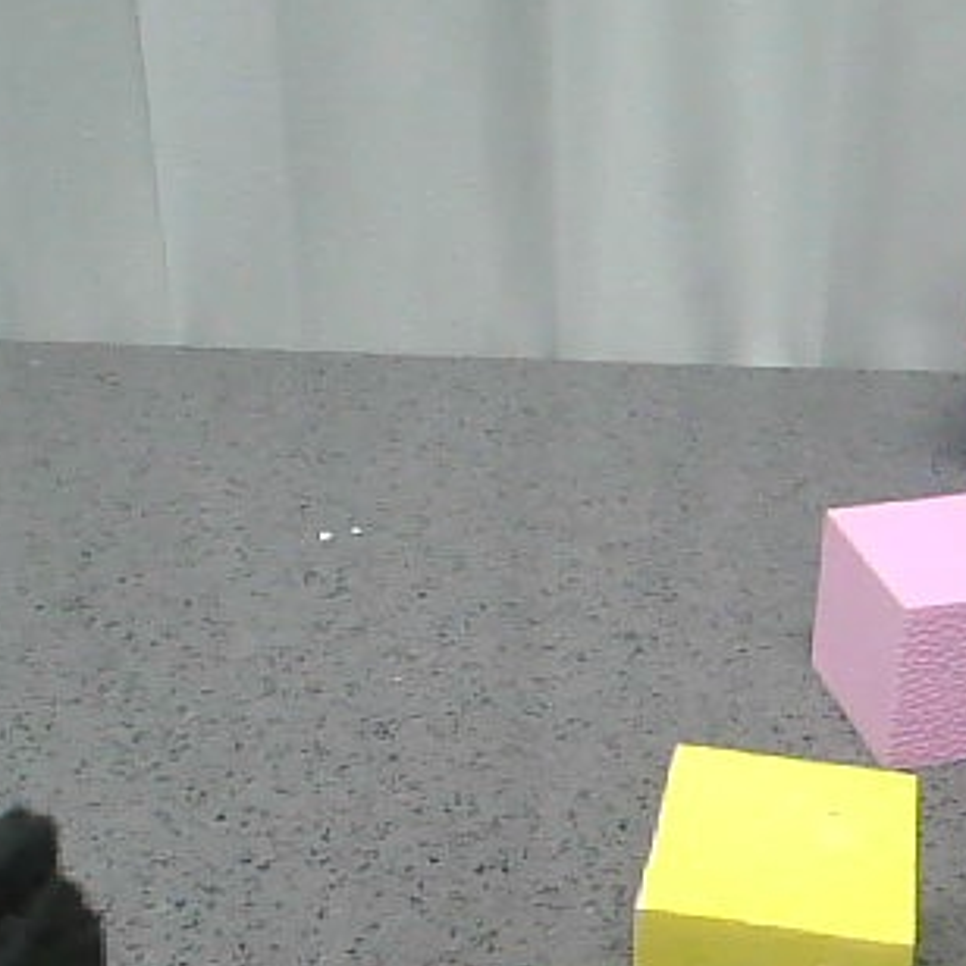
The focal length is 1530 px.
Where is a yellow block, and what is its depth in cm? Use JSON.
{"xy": [773, 948], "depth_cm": 32.8}
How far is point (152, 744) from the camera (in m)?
0.47
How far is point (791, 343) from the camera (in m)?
0.74
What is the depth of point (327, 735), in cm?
48.1
